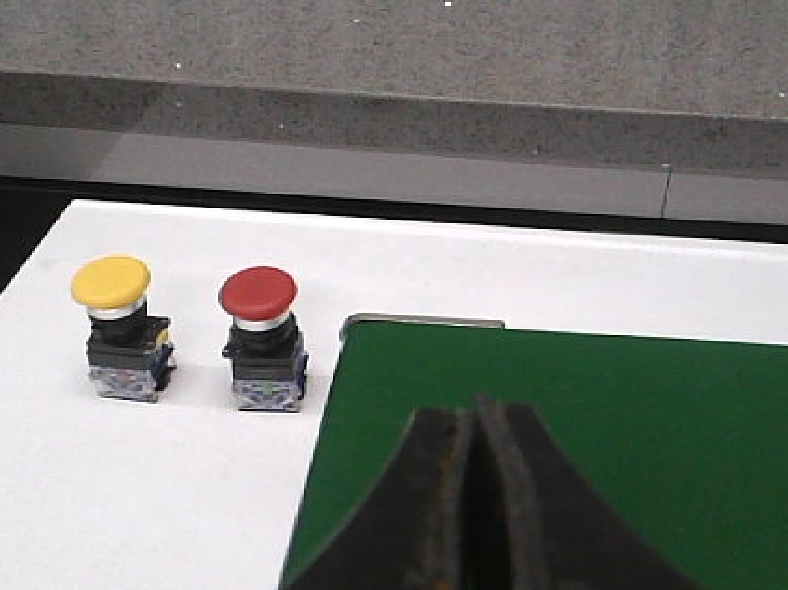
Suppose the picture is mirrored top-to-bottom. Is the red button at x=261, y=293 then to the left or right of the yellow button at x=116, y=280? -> right
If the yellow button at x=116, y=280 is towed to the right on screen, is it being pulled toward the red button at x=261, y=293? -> yes
